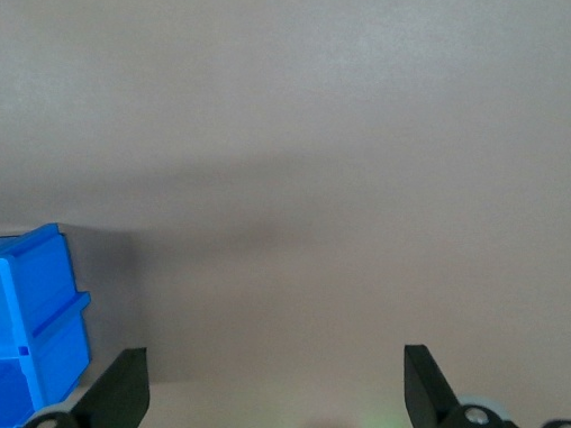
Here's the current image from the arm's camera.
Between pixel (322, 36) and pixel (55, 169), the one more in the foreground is pixel (322, 36).
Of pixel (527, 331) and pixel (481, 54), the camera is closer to pixel (481, 54).
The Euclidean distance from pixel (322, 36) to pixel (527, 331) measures 54.3 centimetres.
